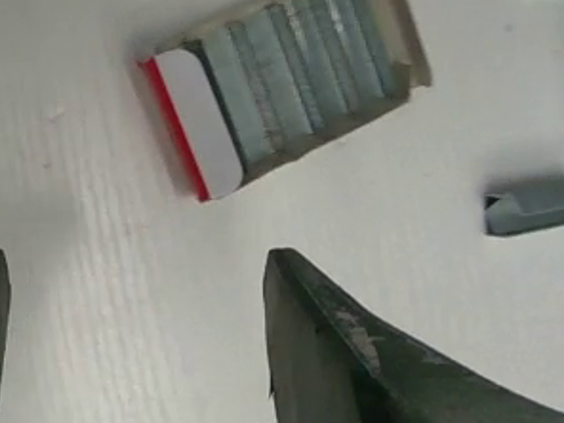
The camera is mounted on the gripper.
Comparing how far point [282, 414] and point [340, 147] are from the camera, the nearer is point [282, 414].
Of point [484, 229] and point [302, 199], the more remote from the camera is point [484, 229].
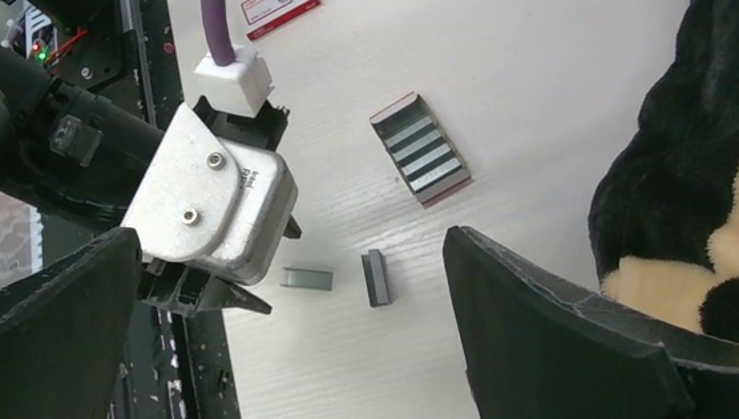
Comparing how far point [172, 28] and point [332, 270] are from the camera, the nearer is point [332, 270].
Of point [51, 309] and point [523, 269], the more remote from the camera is point [523, 269].
